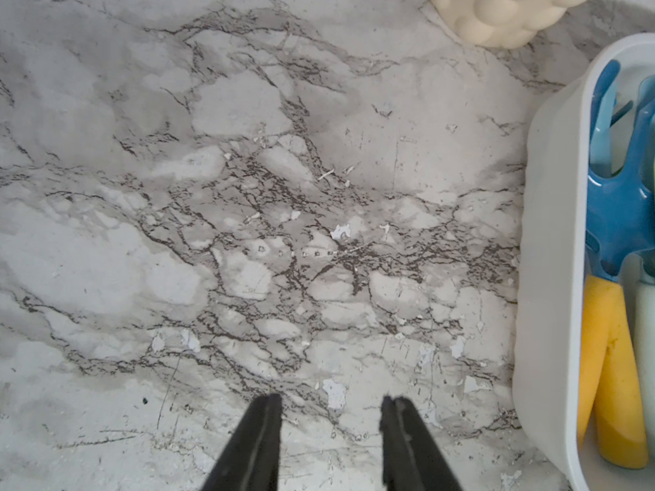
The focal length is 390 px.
In the pointing direction, the distance still to close between the jaws and the storage box at pixel (547, 261) is 4.7 inches.
The arm's lateral step to align the jaws with the storage box at pixel (547, 261) is 4.8 inches right.
